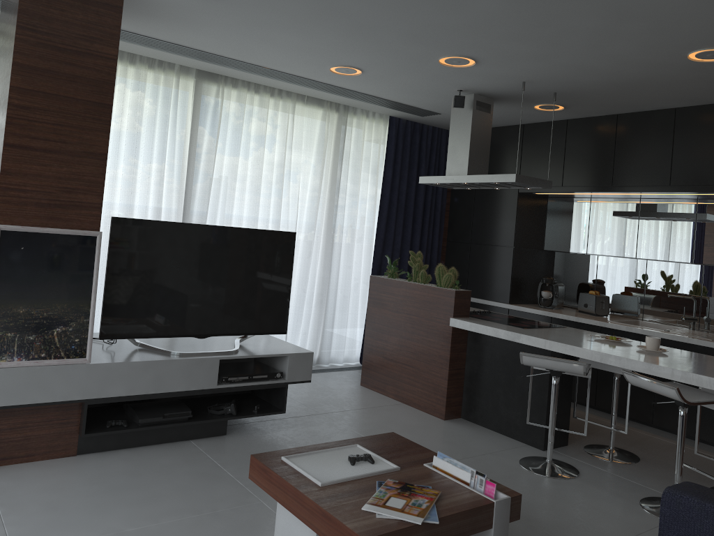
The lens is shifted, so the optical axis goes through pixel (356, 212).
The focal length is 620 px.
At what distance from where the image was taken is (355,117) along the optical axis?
6219 mm

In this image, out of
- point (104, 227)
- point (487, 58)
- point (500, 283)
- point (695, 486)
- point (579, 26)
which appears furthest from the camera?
point (500, 283)

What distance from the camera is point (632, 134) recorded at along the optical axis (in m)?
5.20

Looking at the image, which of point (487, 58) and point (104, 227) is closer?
point (487, 58)

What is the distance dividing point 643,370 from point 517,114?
2.95 m

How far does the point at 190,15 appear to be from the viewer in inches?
148

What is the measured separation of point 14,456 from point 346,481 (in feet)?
6.02

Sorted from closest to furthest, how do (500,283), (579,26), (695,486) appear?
(695,486)
(579,26)
(500,283)

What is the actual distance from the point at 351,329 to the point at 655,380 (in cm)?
347

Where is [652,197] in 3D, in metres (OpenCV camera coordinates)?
(2.62, -0.13, 5.45)

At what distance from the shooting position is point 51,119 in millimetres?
3178

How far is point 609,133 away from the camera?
5.37 metres

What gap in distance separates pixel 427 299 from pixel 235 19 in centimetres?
250

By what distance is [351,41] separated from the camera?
157 inches

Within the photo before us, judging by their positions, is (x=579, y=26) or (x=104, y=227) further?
(x=104, y=227)

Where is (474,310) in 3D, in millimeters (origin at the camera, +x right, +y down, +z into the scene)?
(959, 799, 5027)

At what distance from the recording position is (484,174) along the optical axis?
15.6 feet

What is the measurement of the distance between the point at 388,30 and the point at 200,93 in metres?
2.13

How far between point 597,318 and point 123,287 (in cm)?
399

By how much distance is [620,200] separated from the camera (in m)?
5.74

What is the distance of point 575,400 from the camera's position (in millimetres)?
4150

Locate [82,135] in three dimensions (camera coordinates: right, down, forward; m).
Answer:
(-1.46, -0.41, 3.27)

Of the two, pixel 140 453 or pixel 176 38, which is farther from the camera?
pixel 176 38
